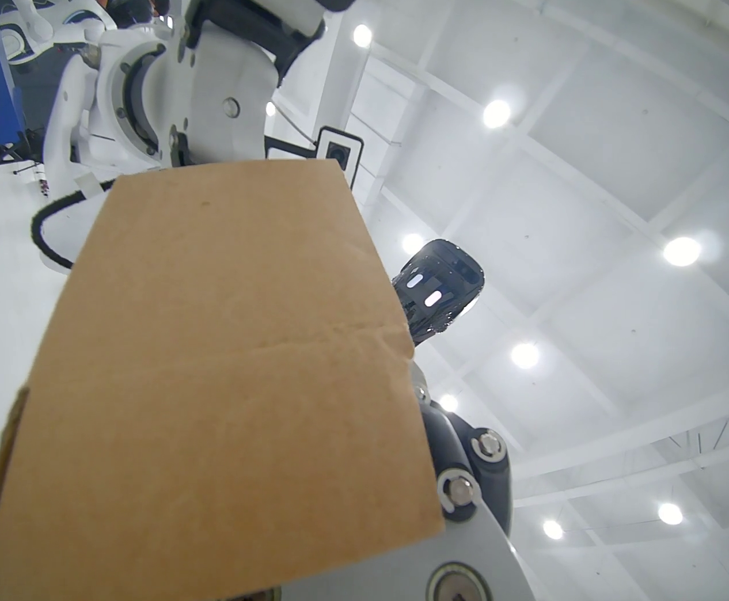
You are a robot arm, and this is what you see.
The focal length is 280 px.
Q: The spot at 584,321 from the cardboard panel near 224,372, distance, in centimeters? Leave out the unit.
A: 610.5
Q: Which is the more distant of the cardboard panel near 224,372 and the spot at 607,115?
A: spot at 607,115
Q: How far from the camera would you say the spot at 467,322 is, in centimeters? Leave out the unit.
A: 600.1
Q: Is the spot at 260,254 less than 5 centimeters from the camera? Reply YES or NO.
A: NO
